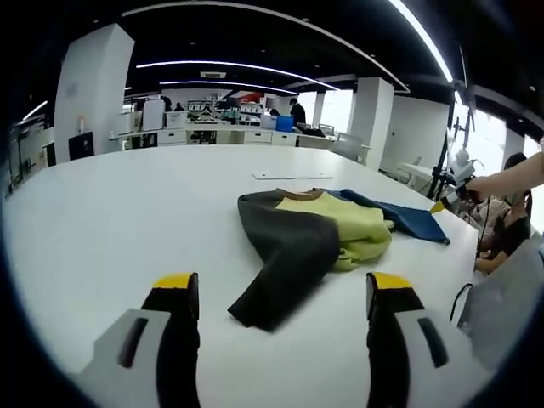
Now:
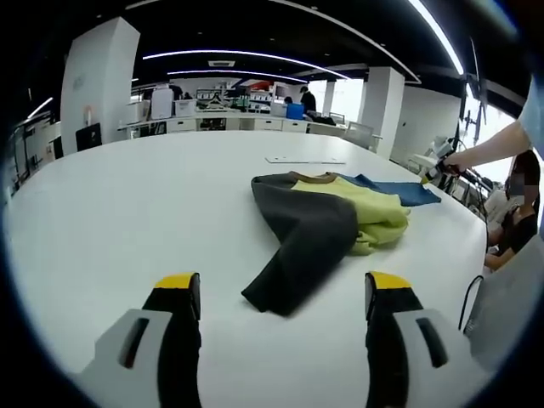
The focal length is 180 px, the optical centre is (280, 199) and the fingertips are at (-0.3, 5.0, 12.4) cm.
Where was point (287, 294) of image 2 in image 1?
[271, 311]
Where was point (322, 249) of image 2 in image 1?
[305, 267]
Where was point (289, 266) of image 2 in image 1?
[272, 284]
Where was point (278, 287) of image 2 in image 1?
[262, 304]
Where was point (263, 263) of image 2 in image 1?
[247, 281]
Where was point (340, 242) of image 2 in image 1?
[322, 260]
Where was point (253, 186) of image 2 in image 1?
[239, 205]
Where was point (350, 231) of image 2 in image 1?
[332, 249]
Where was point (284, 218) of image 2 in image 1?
[267, 238]
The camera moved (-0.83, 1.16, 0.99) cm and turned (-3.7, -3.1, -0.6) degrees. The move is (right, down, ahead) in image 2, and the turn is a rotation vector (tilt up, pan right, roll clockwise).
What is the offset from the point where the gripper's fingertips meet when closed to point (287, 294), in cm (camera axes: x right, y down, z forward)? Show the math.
Same point in image 1: (271, 311)
Lens distortion: too large to triangulate
Estimated depth ≈ 14.9 cm
Right of the camera ≈ 0.7 cm
Down from the camera ≈ 8.8 cm
From the fingertips = (right, down, depth) − fingertips = (0.7, 8.8, 14.9) − (-0.3, 5.0, 12.4) = (1.0, 3.8, 2.5) cm
Between the fingers? no
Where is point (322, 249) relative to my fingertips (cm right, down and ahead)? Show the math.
Same point in image 1: (305, 267)
Lens distortion: small
With the camera's turn undone = (305, 267) rotated by (3.7, 3.1, 0.6) degrees = (314, 255)
Disparity in x = 314 − 322 = -8 px, too small to triangulate
Estimated depth ≈ 17.6 cm
Right of the camera ≈ 4.4 cm
Down from the camera ≈ 5.1 cm
From the fingertips = (right, down, depth) − fingertips = (4.4, 5.1, 17.6) − (-0.3, 5.0, 12.4) = (4.7, 0.1, 5.2) cm
Between the fingers? no
